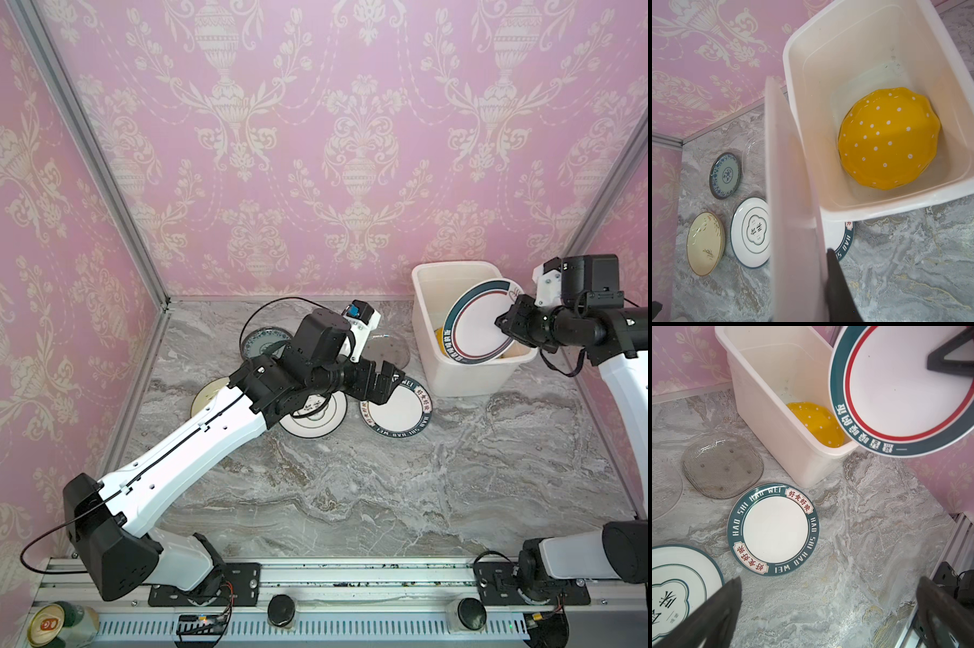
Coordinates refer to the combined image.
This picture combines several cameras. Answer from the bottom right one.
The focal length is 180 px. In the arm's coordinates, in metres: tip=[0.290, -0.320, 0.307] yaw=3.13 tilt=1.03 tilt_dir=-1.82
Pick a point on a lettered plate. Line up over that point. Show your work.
Lettered plate: pixel (773, 529)
Going straight down, the gripper lands at: (770, 592)
Gap right in the image ≈ -0.011 m
Gap up in the image ≈ 0.107 m
Image right, in the arm's axes = (cos(yaw), sin(yaw)) = (cos(3.13), sin(3.13)) = (-1.000, 0.012)
Image up, in the arm's axes = (-sin(yaw), cos(yaw)) = (-0.012, -1.000)
Move = gap right * image right + gap up * image up = -0.011 * (-1.000, 0.012) + 0.107 * (-0.012, -1.000) = (0.010, -0.107) m
Goal = tip + move = (0.290, -0.320) + (0.010, -0.107) = (0.300, -0.427) m
Distance to move = sqrt(0.010^2 + (-0.107)^2) = 0.107 m
Lined up to begin with (within 0.02 m)? 0.107 >= 0.02, so no
